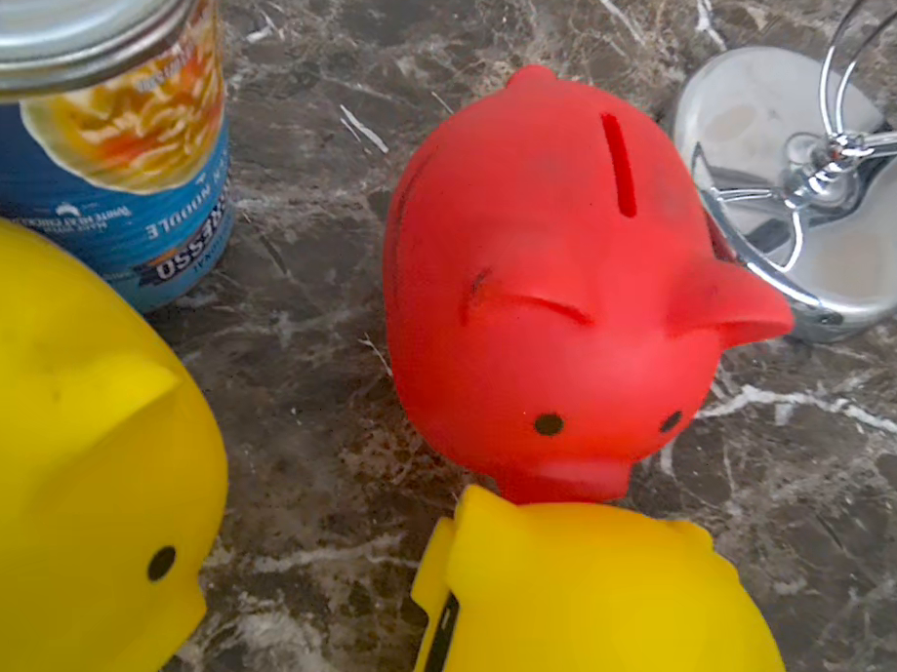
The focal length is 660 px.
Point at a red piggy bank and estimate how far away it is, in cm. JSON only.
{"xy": [567, 303], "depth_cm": 14.6}
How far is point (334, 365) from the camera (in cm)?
23.6
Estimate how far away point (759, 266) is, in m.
0.288
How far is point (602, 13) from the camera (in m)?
0.336
